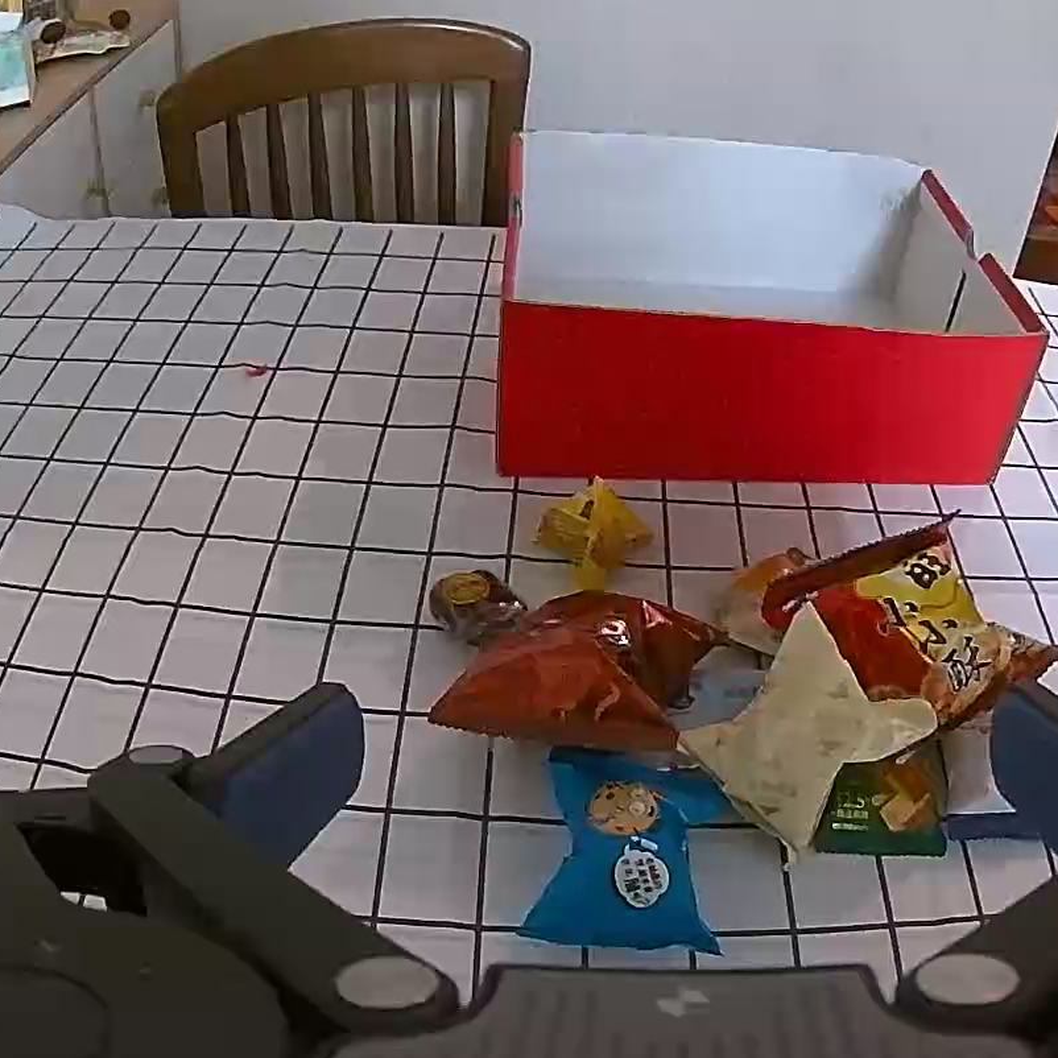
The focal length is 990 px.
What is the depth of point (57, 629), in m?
0.391
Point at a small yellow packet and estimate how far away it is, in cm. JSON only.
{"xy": [596, 532], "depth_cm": 44.2}
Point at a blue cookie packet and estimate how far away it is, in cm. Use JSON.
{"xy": [625, 889], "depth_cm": 31.0}
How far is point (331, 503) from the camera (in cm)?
48.2
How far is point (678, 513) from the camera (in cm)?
51.0
